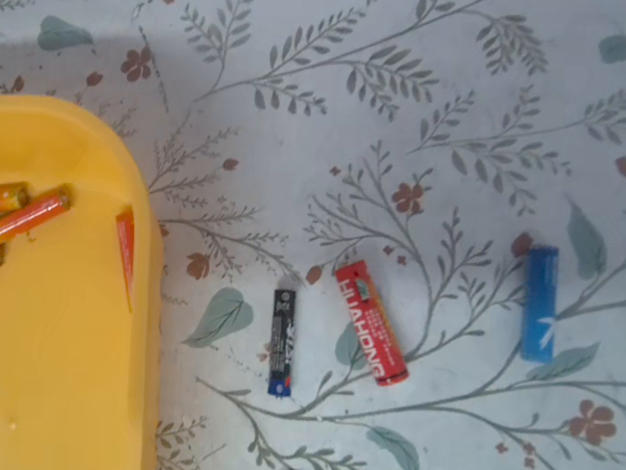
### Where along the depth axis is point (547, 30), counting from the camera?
About 24.2 cm

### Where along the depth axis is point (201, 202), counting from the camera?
About 22.0 cm

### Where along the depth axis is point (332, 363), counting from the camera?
About 21.3 cm

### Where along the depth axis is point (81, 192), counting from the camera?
About 21.5 cm

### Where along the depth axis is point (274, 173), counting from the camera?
About 22.5 cm

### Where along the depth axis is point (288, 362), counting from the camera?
About 20.4 cm

